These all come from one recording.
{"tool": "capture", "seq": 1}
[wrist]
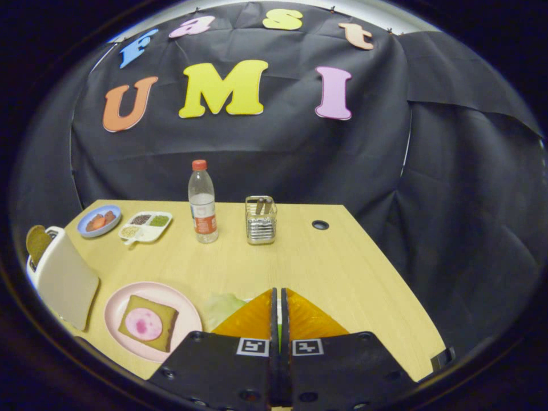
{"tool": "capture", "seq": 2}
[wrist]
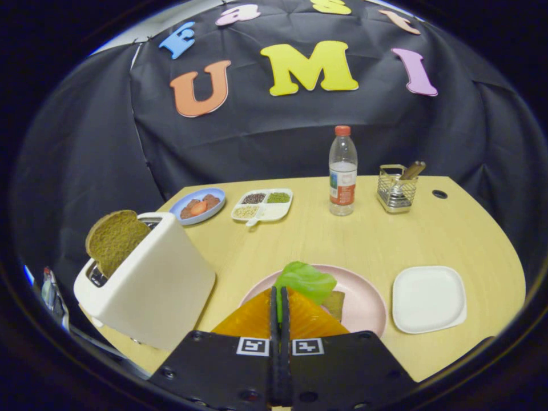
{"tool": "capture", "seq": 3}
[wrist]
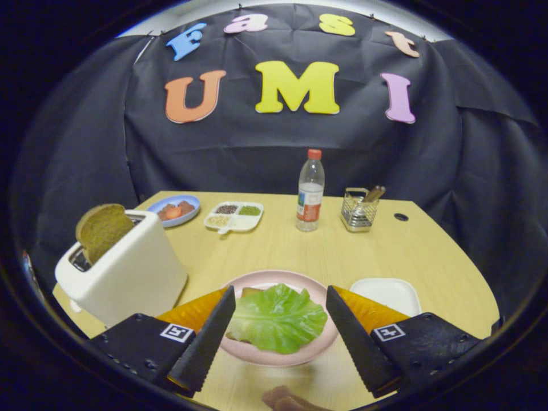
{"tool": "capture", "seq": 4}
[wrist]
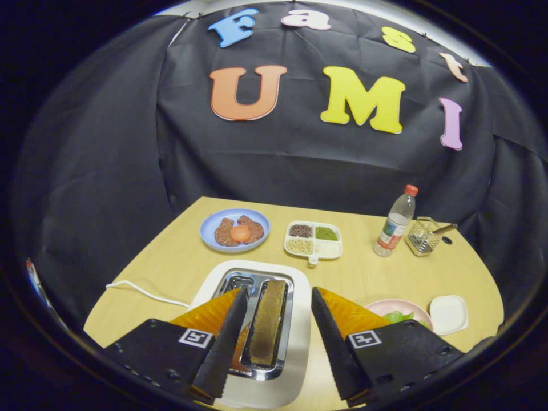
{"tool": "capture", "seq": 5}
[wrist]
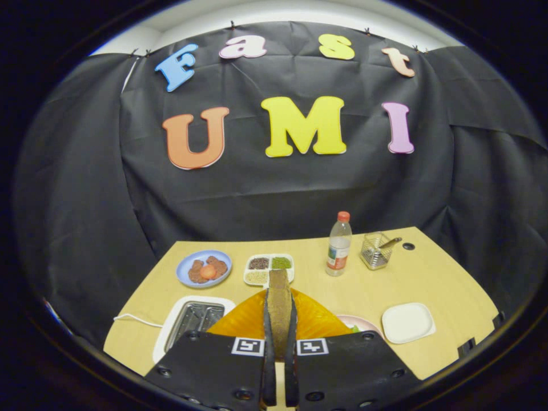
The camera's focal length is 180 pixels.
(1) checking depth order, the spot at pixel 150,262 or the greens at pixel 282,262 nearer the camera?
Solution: The greens at pixel 282,262.
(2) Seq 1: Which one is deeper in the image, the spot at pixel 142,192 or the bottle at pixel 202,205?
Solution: The spot at pixel 142,192.
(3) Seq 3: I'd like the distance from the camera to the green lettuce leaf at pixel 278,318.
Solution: 8.1 inches.
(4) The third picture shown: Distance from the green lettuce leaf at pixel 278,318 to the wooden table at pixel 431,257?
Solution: 16.8 inches.
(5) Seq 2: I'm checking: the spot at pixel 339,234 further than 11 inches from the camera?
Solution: Yes.
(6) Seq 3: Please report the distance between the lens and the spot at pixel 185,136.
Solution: 28.9 inches.
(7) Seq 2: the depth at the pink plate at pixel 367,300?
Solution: 8.0 inches.
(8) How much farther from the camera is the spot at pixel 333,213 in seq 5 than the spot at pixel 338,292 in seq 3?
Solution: 28.5 inches.
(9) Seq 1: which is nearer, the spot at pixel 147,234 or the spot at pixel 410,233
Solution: The spot at pixel 147,234.
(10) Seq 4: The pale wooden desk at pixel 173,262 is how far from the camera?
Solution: 15.5 inches.
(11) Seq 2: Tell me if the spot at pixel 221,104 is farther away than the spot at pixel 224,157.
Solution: No.
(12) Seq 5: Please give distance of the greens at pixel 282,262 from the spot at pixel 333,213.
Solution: 15.9 inches.
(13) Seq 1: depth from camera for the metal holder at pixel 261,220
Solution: 17.8 inches.
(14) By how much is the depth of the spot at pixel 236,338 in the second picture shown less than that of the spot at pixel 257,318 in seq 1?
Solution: 1.2 inches.
